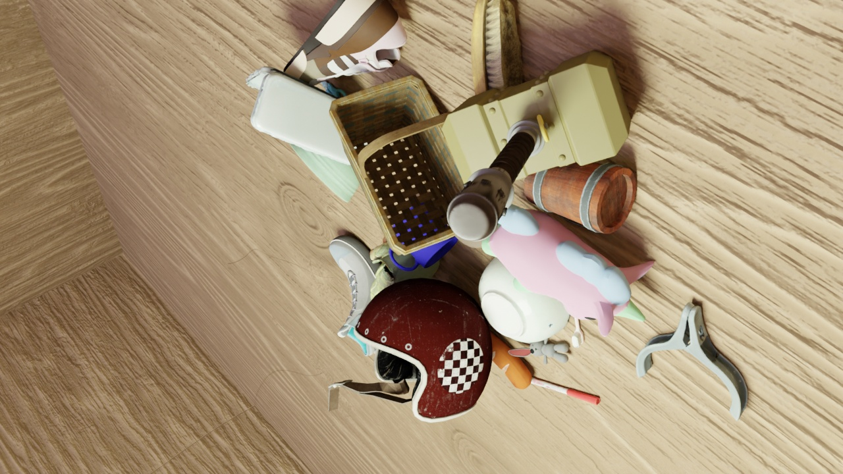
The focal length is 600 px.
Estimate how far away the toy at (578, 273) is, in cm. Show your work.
Endpoints: (498, 227), (627, 307)
True span ≈ 19.5 cm
Apparent span = sqrt((627 - 498)^2 + (307 - 227)^2) = 152 px
Depth = focal length * true span / apparent span = 600 * 19.5 / 152 = 77.0 cm
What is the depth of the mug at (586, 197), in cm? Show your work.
Endpoints: (528, 176), (628, 216)
True span ≈ 13.3 cm
Apparent span = sqrt((628 - 528)^2 + (216 - 176)^2) = 108 px
Depth = focal length * true span / apparent span = 600 * 13.3 / 108 = 73.9 cm
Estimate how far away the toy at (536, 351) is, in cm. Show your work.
Endpoints: (508, 352), (567, 352)
True span ≈ 9.7 cm
Apparent span = 567 - 508 = 59 px
Depth = focal length * true span / apparent span = 600 * 9.7 / 59 = 98.6 cm
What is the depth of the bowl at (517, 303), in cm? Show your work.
Endpoints: (481, 275), (561, 330)
True span ≈ 15.1 cm
Apparent span = sqrt((561 - 481)^2 + (330 - 275)^2) = 97 px
Depth = focal length * true span / apparent span = 600 * 15.1 / 97 = 93.4 cm
